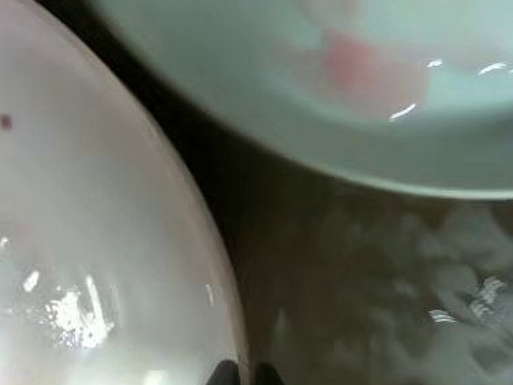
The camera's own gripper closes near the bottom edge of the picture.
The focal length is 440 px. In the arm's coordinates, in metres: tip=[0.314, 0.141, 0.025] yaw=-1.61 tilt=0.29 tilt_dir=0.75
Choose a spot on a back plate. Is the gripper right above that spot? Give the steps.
Back plate: at (422, 93)
Spot straight below the gripper: (267, 322)
Gap right in the image: about 0.037 m
Gap up in the image: about 0.062 m
Image right, in the arm's axes = (cos(yaw), sin(yaw)) = (cos(-1.61), sin(-1.61)) = (-0.039, -0.999)
Image up, in the arm's axes = (-sin(yaw), cos(yaw)) = (0.999, -0.039)
Move = gap right * image right + gap up * image up = 0.037 * (-0.039, -0.999) + 0.062 * (0.999, -0.039) = (0.060, -0.039) m
New position = tip + move = (0.314, 0.141) + (0.060, -0.039) = (0.374, 0.102) m
Length of the move = sqrt(0.060^2 + (-0.039)^2) = 0.072 m
Lined up (within 0.02 m)? 0.072 >= 0.02, so no
